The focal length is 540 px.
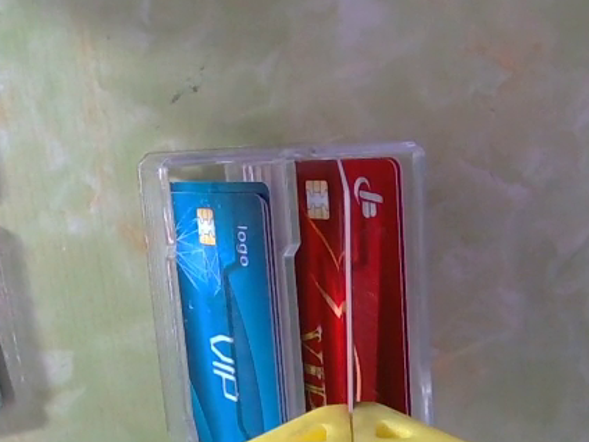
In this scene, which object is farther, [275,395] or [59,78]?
[59,78]

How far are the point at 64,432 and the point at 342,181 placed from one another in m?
0.144

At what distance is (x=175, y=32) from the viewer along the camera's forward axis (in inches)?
7.31

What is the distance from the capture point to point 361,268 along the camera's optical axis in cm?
14.0

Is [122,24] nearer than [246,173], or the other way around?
[246,173]

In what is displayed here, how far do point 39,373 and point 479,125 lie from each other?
0.181 m

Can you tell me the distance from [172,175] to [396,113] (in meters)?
0.081

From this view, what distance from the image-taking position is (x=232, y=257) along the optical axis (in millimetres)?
157

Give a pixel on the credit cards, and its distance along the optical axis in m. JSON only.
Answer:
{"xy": [241, 316], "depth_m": 0.159}

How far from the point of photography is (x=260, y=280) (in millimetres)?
150

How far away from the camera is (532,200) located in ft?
0.635

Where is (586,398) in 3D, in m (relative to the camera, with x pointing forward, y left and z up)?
(0.204, -0.116, -0.070)

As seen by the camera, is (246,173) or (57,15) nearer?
(246,173)

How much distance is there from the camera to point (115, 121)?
0.190 metres

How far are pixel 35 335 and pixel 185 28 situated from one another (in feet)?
0.393

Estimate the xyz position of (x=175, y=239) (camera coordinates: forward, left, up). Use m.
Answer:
(0.194, 0.041, -0.007)

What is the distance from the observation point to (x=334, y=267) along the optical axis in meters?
0.149

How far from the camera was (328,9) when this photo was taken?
0.185 metres
